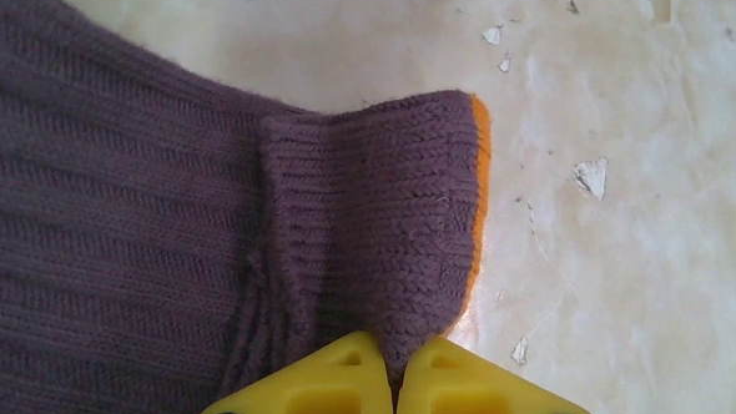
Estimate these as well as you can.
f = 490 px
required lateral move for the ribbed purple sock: left
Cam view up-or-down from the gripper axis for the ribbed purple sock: up
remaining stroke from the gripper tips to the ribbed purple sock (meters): 0.024
